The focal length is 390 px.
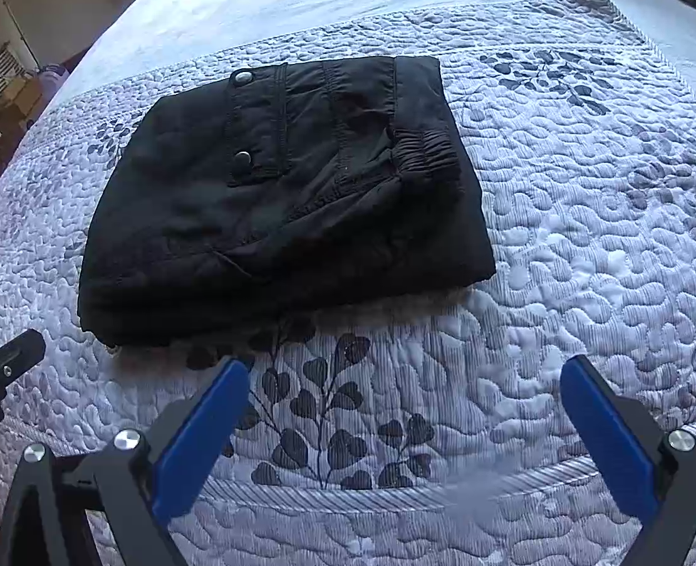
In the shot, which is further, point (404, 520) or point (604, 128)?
point (604, 128)

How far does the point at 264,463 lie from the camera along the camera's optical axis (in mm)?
205

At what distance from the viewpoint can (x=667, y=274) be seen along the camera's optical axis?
0.188 m

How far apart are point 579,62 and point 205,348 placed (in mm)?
439

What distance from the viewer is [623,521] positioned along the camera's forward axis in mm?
142

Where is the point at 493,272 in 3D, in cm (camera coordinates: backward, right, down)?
(-21.5, 8.5, -0.6)

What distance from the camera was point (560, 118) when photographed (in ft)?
0.868

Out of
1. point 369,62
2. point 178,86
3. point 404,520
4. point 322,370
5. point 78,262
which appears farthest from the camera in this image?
point 178,86

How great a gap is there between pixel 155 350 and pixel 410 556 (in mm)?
217

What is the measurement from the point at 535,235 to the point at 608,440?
0.560 feet

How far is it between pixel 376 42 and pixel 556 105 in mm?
232

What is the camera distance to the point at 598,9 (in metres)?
0.351

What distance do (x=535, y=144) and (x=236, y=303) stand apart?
243 mm

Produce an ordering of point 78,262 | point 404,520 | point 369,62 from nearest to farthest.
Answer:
1. point 404,520
2. point 369,62
3. point 78,262

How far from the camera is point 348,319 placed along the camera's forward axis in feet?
0.769

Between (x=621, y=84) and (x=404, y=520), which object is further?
(x=621, y=84)

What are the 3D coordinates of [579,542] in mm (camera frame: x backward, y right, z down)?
(-145, 116, 145)

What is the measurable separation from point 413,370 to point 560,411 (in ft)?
0.292

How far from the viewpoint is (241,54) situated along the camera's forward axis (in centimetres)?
45.4

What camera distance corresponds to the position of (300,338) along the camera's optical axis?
235mm

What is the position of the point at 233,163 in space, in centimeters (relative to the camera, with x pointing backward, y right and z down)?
(-25.7, -8.3, -8.3)

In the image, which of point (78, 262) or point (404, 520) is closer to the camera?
point (404, 520)

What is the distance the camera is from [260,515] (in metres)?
0.190
